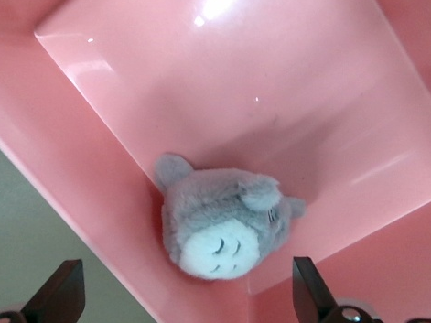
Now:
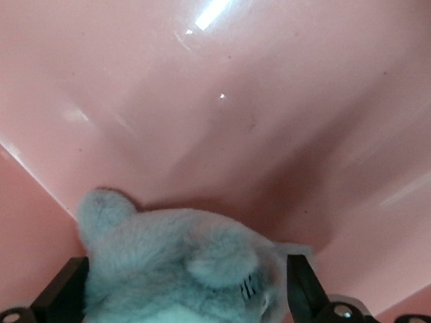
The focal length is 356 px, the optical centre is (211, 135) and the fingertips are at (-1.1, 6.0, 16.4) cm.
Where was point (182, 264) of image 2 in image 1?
[238, 197]
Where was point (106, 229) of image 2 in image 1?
[179, 178]
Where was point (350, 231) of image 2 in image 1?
[329, 192]
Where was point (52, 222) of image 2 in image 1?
[134, 174]
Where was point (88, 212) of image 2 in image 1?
[165, 167]
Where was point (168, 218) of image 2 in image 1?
[225, 172]
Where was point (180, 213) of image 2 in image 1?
[231, 170]
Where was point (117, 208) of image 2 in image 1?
[184, 166]
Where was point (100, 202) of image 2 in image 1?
[172, 162]
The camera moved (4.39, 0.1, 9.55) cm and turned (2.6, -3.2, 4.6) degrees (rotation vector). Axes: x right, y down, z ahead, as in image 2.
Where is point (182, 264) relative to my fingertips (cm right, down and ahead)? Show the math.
In image 1: (238, 197)
Lens distortion: small
Without the rotation = (238, 197) rotated by (-2.6, 3.2, -4.6) degrees = (264, 211)
Disparity in x = 264 - 182 = 82 px
Pixels from centre = 264 - 211 = 53 px
Depth = (focal length × move right - pixels from centre × move ahead) / disparity = (356 × 4.39 - 53 × 9.55) / 82 = (1562.84 - 506.15) / 82 = 1056.69 / 82 = 12.9 cm
Right of the camera = (x - centre x) × depth / focal length = (182 - 211) × 12.9 / 356 = -1.1 cm
Down from the camera = (y - centre y) × depth / focal length = (264 - 135) × 12.9 / 356 = 4.7 cm
Offset = (right, down, depth) - fingertips = (-1.1, 4.7, 12.9) - (-1.1, 6.0, 16.4) = (0.0, -1.3, -3.5) cm
Between the fingers? maybe
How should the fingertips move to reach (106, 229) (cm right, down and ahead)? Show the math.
In image 1: (179, 178)
Lens distortion: small
Without the rotation = (179, 178) rotated by (-2.6, 3.2, -4.6) degrees = (203, 196)
Disparity in x = 203 - 106 = 97 px
Pixels from centre = 203 - 211 = -8 px
Depth = (focal length × move right - pixels from centre × move ahead) / disparity = (356 × 4.39 - (-8) × 9.55) / 97 = (1562.84 - (-76.4)) / 97 = 1639.24 / 97 = 16.9 cm
Right of the camera = (x - centre x) × depth / focal length = (106 - 211) × 16.9 / 356 = -5.0 cm
Down from the camera = (y - centre y) × depth / focal length = (229 - 135) × 16.9 / 356 = 4.5 cm
Offset = (right, down, depth) - fingertips = (-5.0, 4.5, 16.9) - (-1.1, 6.0, 16.4) = (-3.9, -1.5, 0.5) cm
Between the fingers? maybe
